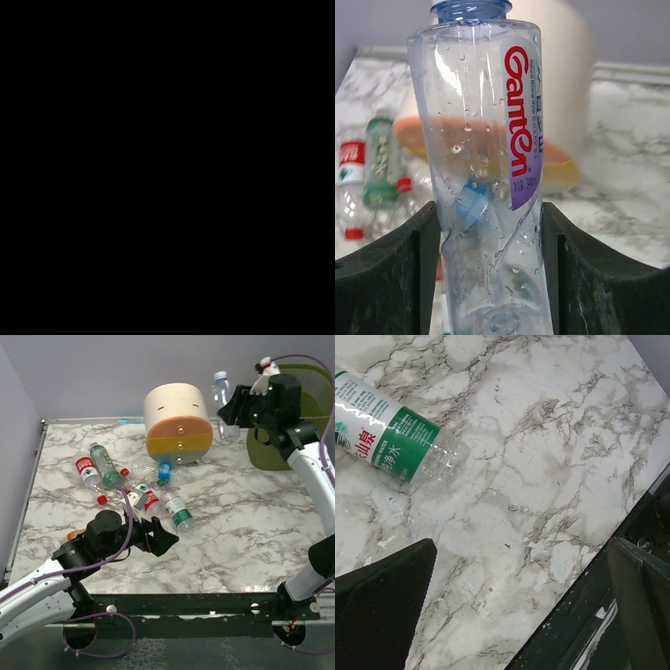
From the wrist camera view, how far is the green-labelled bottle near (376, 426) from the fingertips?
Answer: 0.187 m.
